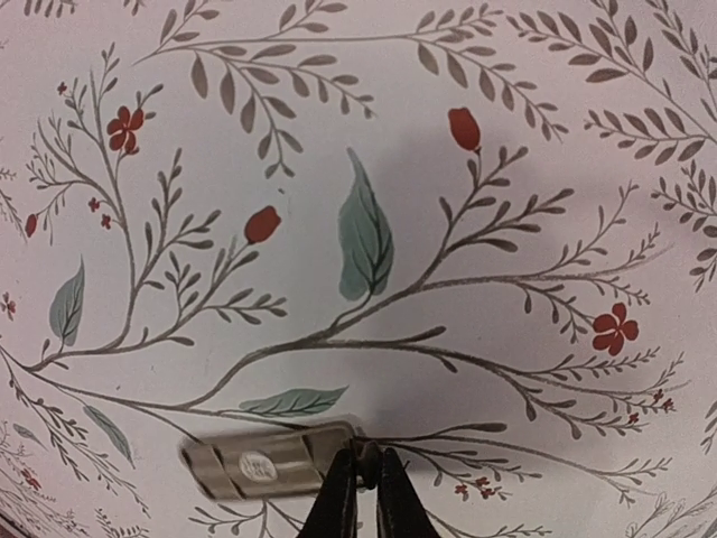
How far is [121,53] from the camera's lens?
79 millimetres

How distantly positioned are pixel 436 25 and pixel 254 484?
133mm

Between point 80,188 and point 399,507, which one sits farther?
point 80,188

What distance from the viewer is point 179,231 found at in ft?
0.286

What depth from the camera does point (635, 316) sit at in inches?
3.21

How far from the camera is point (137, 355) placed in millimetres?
96

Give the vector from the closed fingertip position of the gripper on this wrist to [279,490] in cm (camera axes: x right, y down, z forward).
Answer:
(-2.6, 1.5, 0.7)

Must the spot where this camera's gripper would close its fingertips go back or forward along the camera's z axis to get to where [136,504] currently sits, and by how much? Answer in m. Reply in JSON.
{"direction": "forward", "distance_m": 0.018}

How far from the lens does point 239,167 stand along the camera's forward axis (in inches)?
3.27

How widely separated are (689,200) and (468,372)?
7.6 centimetres

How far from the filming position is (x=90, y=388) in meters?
0.101

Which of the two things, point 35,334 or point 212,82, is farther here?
point 35,334

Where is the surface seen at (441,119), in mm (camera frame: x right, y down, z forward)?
(18, -32, 77)

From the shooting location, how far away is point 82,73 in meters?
0.081

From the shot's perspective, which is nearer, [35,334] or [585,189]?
[585,189]

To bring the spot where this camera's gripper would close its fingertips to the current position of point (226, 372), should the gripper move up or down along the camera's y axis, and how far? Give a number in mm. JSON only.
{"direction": "up", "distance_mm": 24}

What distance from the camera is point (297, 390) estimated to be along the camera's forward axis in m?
0.093

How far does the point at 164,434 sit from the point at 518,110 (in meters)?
0.132

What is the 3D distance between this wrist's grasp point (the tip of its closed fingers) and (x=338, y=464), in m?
0.014

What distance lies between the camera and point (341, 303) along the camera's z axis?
8.7 cm

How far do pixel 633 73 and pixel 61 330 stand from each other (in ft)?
0.597

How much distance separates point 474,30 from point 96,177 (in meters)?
0.103

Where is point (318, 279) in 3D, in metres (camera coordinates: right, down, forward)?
(-0.009, 0.003, 0.087)

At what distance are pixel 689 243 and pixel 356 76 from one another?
0.315ft

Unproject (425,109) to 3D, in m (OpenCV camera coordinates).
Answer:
(0.014, -0.034, 0.077)
